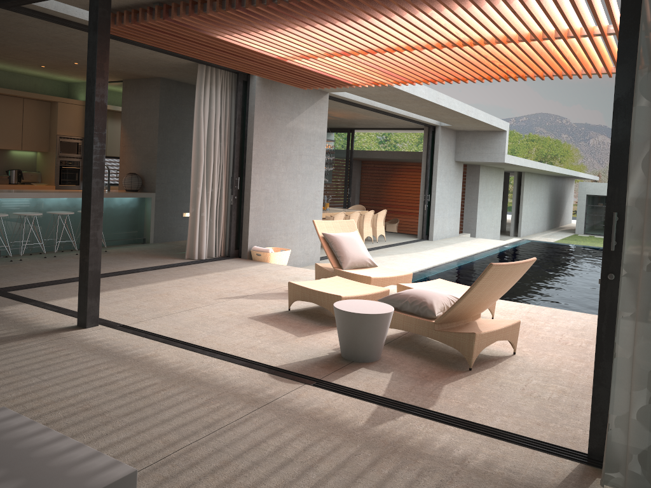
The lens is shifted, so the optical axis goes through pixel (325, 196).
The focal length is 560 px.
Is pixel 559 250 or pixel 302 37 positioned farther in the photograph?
pixel 559 250

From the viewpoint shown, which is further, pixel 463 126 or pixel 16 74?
pixel 463 126

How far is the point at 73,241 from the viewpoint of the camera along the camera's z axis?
29.1ft

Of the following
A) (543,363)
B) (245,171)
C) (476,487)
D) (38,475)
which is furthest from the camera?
(245,171)

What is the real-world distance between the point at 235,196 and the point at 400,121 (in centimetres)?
761

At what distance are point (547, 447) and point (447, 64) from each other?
4745 millimetres

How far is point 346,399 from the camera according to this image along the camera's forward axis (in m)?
3.47

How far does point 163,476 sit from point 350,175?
1597 centimetres

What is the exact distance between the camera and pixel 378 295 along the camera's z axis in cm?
554

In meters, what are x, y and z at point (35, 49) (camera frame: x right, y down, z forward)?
(-4.16, -2.11, 8.06)

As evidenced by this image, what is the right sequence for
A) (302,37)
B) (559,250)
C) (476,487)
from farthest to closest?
(559,250) → (302,37) → (476,487)

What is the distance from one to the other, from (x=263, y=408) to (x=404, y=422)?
32.2 inches

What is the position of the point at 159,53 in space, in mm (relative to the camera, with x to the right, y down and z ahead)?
(-2312, -2001, 7814)

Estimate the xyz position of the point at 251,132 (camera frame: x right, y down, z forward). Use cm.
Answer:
(-117, -102, 886)

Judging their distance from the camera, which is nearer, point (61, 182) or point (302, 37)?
point (302, 37)

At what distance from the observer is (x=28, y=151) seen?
35.1 ft

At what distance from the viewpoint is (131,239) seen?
9835 millimetres

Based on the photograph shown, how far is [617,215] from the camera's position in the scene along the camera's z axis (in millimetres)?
2806

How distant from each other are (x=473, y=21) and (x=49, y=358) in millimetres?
4347

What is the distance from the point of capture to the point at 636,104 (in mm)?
2516

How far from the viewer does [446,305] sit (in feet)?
15.4

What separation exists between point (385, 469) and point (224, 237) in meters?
6.61

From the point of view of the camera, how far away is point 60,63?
9115 mm
